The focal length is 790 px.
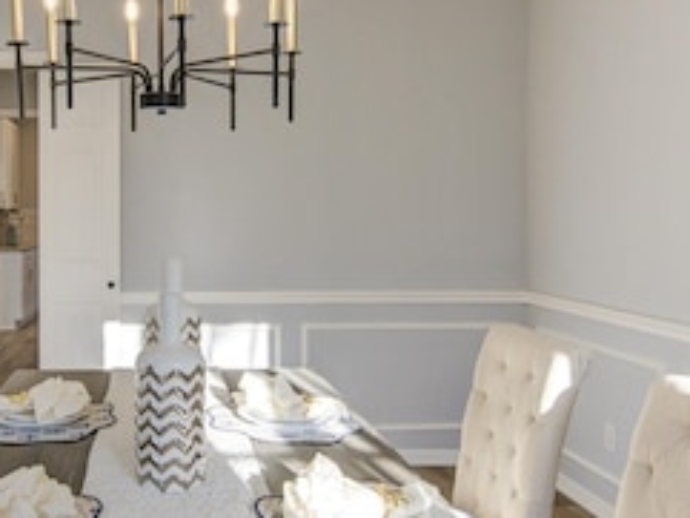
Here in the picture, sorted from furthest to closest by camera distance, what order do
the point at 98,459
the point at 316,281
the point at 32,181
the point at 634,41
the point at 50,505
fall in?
1. the point at 32,181
2. the point at 316,281
3. the point at 634,41
4. the point at 98,459
5. the point at 50,505

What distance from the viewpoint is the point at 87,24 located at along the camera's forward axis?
148 inches

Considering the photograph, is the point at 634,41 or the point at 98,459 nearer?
the point at 98,459

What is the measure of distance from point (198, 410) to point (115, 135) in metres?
2.55

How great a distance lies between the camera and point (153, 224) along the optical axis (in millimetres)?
3946

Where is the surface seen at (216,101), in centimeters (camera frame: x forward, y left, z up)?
(395, 68, 81)

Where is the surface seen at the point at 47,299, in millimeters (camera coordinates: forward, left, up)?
(3796, 1519, -208)

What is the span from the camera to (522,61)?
4368mm

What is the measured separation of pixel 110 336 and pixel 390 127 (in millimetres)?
1805

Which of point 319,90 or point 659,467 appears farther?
point 319,90

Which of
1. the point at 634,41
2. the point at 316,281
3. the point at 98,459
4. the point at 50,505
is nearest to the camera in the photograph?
the point at 50,505

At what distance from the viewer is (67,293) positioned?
382 centimetres

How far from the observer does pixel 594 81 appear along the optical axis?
379 cm

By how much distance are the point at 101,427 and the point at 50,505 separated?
70 cm

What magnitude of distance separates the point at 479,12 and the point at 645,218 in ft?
4.81

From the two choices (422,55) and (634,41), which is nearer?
(634,41)

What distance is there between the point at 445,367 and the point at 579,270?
0.84 metres

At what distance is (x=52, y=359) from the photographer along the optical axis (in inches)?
151

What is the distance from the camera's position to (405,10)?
13.8ft

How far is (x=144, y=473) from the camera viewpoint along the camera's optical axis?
1585 mm

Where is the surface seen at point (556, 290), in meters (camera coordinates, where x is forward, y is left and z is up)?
(4.16, -0.96, -0.14)

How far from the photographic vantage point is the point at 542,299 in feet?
13.9

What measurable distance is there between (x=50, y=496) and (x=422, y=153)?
3.22 meters
